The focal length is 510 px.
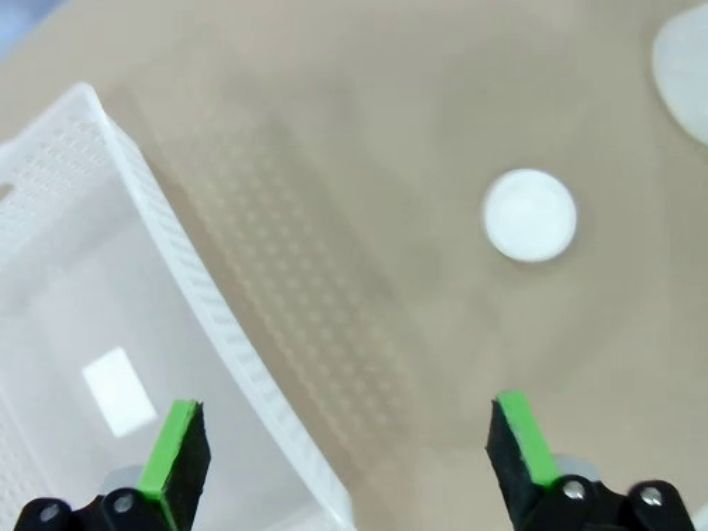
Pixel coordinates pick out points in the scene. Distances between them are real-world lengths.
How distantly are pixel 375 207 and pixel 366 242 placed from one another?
0.021 metres

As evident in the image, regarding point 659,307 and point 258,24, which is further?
point 258,24

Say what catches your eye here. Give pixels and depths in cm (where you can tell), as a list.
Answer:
- white basket [162,216]
- white cap [531,214]: 28.7 cm

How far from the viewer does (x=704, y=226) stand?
11.27 inches

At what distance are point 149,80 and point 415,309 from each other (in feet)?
0.765

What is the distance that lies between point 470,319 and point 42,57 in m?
0.369

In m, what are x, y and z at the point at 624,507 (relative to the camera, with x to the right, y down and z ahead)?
(0.057, 0.051, 0.089)

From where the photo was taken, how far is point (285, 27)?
31.3cm

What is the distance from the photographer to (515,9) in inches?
12.04

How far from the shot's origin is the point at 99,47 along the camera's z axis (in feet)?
1.056

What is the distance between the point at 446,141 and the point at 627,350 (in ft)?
0.562

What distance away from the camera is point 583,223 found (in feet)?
0.957

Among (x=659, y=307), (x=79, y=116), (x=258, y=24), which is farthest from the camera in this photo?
(x=258, y=24)

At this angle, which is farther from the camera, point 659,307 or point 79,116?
point 659,307

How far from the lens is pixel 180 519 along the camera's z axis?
0.341 feet

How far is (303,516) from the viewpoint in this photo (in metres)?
0.284

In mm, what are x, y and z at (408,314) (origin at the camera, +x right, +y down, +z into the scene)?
(32, 28, 293)

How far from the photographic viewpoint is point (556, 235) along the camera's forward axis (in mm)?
286
